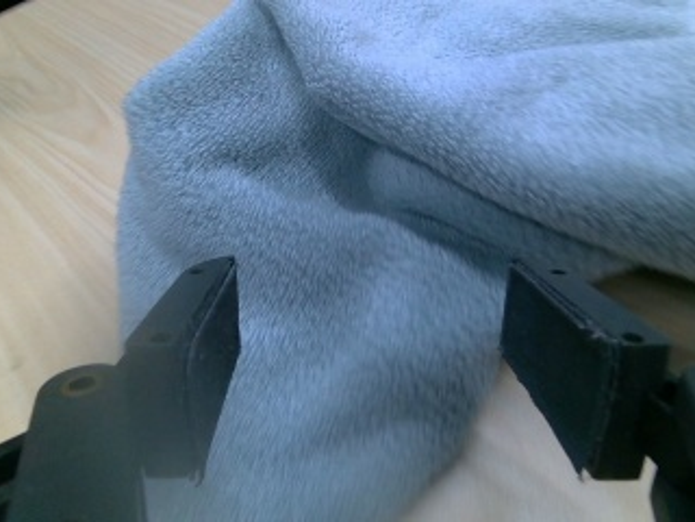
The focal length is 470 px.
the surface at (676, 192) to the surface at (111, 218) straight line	22.8 cm.
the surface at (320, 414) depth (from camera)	13.2 cm.
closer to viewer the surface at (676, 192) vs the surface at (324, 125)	The surface at (676, 192).
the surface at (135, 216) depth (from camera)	15.0 cm.
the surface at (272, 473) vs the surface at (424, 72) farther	The surface at (424, 72).
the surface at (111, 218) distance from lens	23.0 cm.
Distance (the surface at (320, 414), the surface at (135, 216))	8.6 cm.
